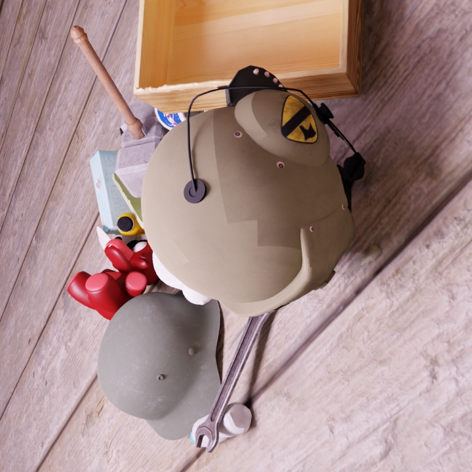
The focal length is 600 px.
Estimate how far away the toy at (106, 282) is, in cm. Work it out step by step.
Edges: (149, 244), (87, 307)
Physical size: about 16.0 cm
Size in pixels = sqrt((149 - 87)^2 + (307 - 244)^2) = 88 px
Depth = focal length * physical size / size in pixels = 600 * 16.0 / 88 = 109.1 cm
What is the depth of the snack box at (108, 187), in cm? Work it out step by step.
Edges: (98, 150), (118, 233)
Physical size: about 17.7 cm
Size in pixels = sqrt((118 - 98)^2 + (233 - 150)^2) = 85 px
Depth = focal length * physical size / size in pixels = 600 * 17.7 / 85 = 124.9 cm
